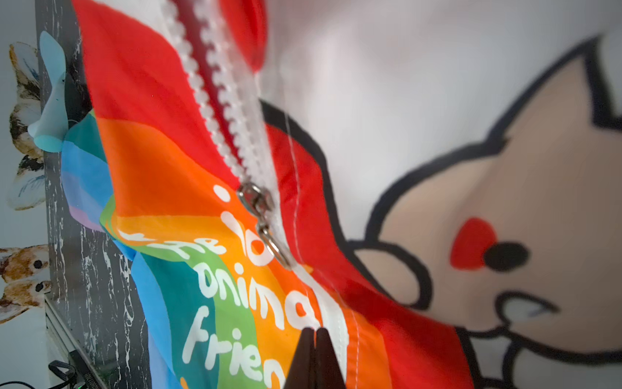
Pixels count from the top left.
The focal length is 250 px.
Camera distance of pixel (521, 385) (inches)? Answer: 3.2 inches
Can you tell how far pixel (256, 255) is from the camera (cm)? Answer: 13.4 centimetres
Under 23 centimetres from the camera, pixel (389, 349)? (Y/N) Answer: Y
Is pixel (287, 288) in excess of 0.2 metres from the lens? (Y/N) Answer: N
